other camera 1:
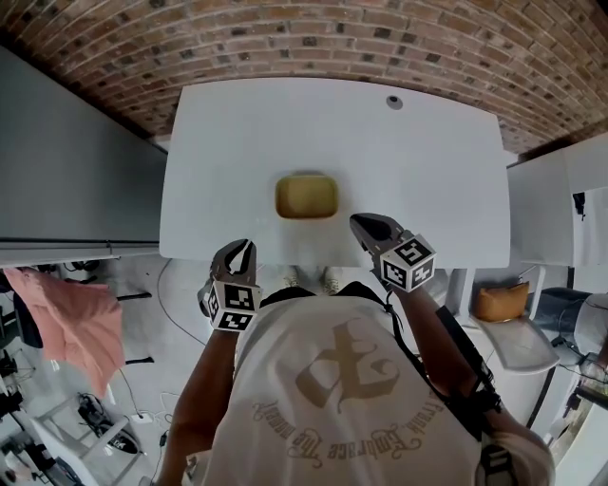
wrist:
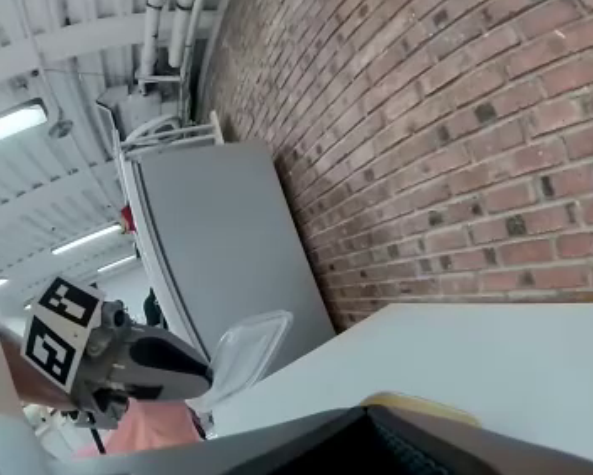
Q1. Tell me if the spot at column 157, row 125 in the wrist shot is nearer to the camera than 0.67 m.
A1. No

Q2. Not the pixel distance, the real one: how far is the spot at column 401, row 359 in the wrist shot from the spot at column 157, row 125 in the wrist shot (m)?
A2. 1.784

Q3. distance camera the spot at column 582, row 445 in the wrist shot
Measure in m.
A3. 0.083

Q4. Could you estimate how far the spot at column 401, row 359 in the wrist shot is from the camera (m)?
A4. 0.412

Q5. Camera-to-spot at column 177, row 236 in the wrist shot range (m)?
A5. 0.885

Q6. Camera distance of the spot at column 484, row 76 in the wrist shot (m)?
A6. 0.375

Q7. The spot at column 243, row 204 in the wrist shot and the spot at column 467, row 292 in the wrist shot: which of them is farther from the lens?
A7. spot at column 243, row 204 in the wrist shot

